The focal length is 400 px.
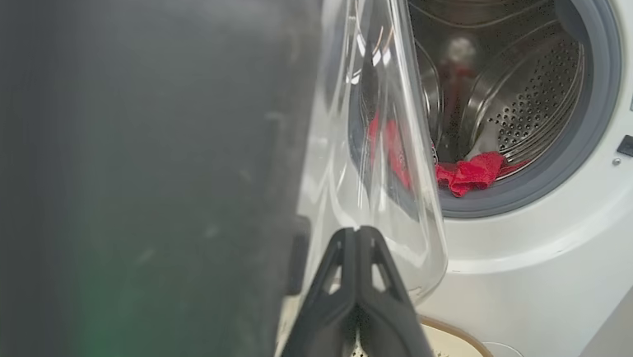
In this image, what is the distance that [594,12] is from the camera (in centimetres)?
37.8

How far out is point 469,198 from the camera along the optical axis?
512 millimetres

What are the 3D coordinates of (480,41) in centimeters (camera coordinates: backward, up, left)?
(-72.6, 25.6, -30.5)

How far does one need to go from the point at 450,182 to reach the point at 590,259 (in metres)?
0.20

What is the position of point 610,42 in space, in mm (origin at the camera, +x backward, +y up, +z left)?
(-385, 143, -306)

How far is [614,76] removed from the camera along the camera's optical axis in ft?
1.29

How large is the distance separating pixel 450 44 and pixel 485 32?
0.215 feet

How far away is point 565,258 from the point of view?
1.512 ft

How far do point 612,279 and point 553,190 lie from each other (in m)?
0.13

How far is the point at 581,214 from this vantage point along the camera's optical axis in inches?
17.86

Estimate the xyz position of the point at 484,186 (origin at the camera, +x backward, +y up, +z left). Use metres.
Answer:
(-0.526, -0.011, -0.229)

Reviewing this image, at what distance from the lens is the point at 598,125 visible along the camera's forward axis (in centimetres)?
41.7

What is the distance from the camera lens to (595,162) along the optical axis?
433 millimetres

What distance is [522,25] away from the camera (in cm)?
69.2

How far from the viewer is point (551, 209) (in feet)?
1.53

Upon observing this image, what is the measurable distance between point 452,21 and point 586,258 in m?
0.49
